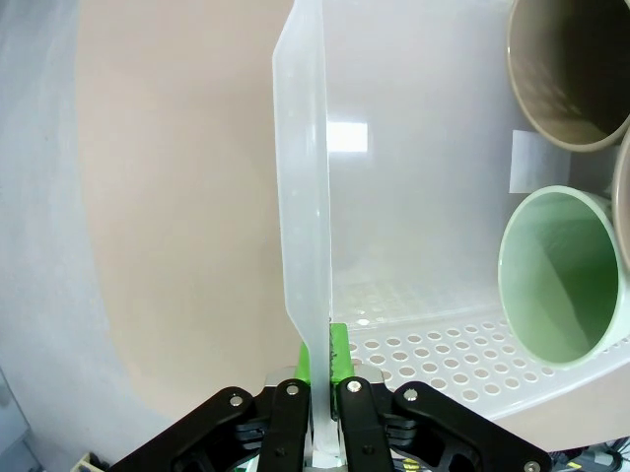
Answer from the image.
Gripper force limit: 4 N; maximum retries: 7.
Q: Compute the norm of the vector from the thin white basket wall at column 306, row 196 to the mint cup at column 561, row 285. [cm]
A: 17.1 centimeters
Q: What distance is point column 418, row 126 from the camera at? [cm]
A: 21.6 centimeters
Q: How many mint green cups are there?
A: Just one
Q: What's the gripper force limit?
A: 4 N
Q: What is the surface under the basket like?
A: It is a plain, pale beige surface.
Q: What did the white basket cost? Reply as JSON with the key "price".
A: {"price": "can't tell from the photo"}
